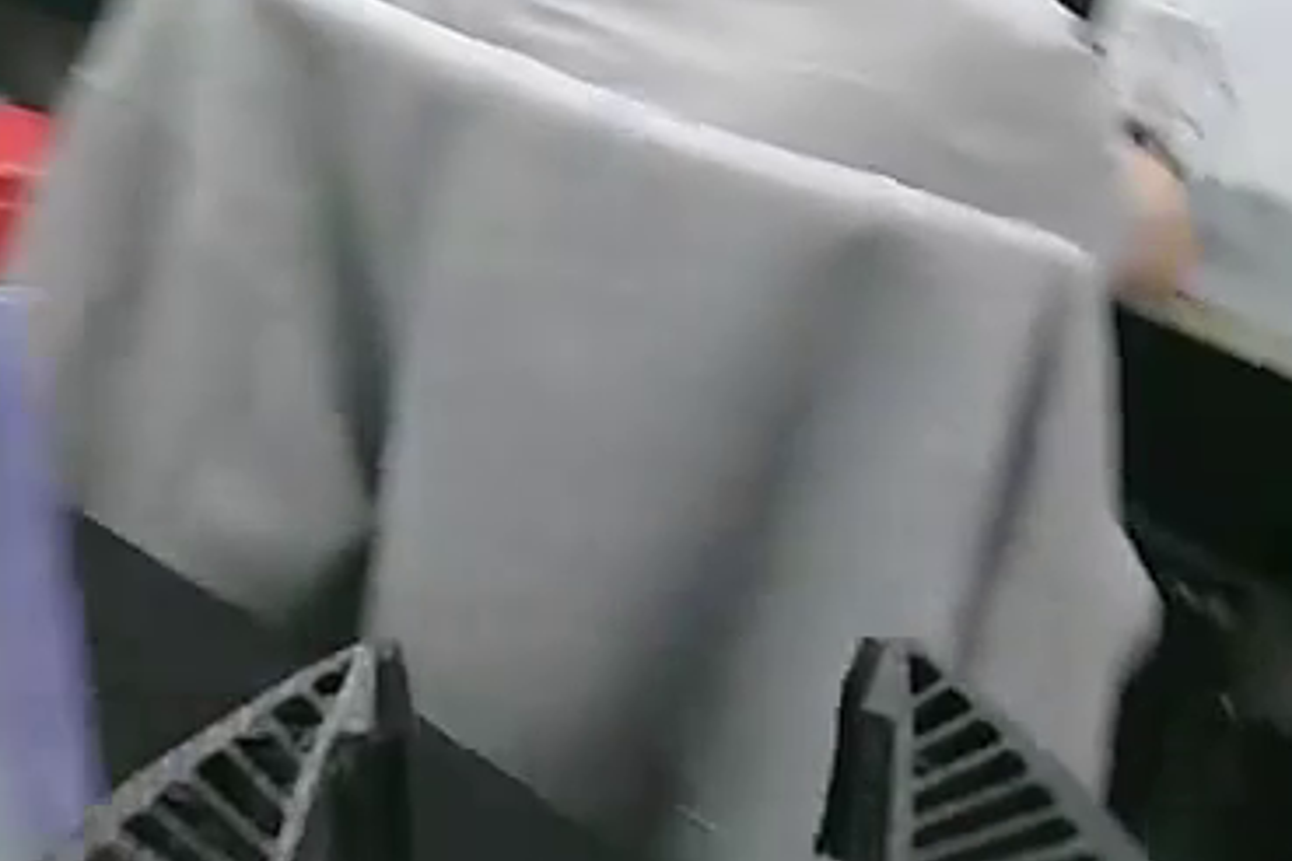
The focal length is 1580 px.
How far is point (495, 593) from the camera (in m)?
0.757
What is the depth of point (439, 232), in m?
0.738
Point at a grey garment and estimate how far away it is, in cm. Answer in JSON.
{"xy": [667, 411], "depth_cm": 71.1}
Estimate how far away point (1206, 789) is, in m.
1.717
